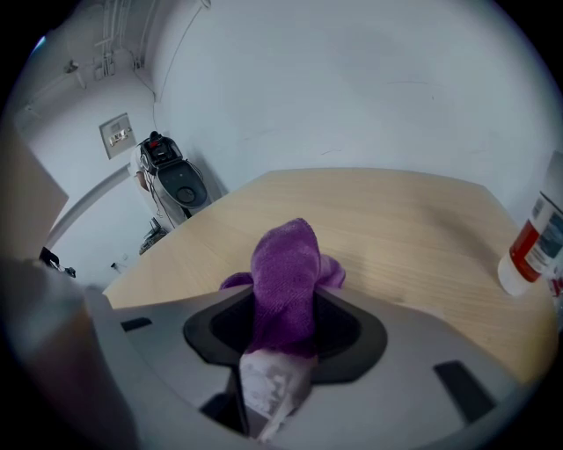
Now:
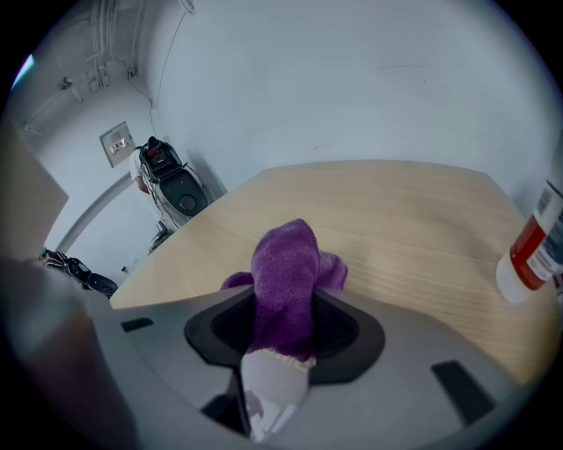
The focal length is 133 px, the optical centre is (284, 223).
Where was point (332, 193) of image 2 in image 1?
[345, 198]
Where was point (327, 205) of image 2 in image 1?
[342, 209]
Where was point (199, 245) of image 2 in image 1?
[203, 244]
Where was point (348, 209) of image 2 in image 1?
[364, 214]
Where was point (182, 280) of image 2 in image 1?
[185, 282]
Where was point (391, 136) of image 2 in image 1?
[397, 148]
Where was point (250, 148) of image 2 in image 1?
[255, 150]
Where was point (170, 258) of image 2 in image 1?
[169, 257]
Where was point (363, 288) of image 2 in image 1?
[391, 287]
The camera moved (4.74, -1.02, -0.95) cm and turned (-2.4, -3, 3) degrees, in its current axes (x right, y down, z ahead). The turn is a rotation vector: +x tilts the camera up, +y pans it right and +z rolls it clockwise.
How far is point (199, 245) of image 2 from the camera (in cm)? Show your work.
Same point in image 1: (203, 244)
Lens distortion: too large to triangulate
Estimated depth ~ 32.2 cm
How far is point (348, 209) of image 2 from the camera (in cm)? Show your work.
Same point in image 1: (364, 214)
Lens distortion: too large to triangulate
Estimated depth ~ 24.7 cm
